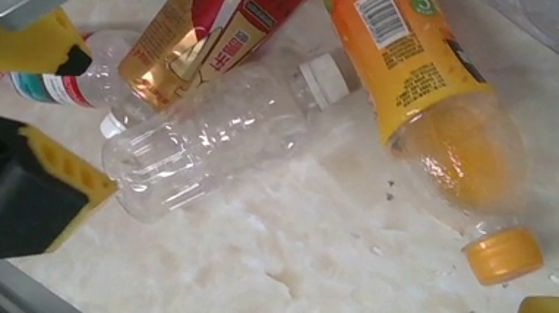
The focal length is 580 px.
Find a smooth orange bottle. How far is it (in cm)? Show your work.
Position in the image: (442, 120)
Edge pixels: (381, 137), (482, 79)
Size in pixels = √((482 - 381)² + (137 - 79)²) = 116 px
Real size ≈ 5.7 cm
Distance = focal length × real size / size in pixels = 580 × 5.7 / 116 = 28.5 cm
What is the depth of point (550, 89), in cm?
30.5
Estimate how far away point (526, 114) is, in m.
0.308
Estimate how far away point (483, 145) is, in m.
0.265
